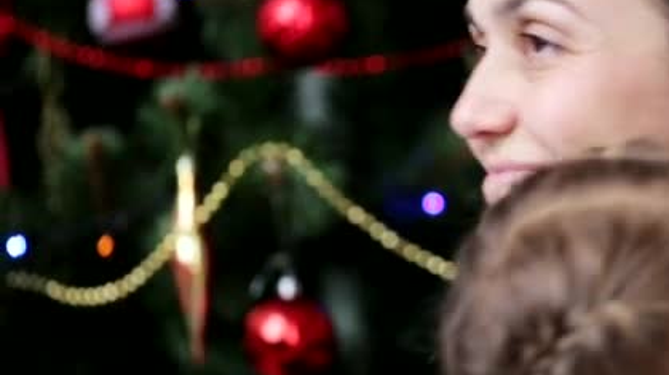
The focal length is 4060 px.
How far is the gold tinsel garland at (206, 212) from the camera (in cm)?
288.4
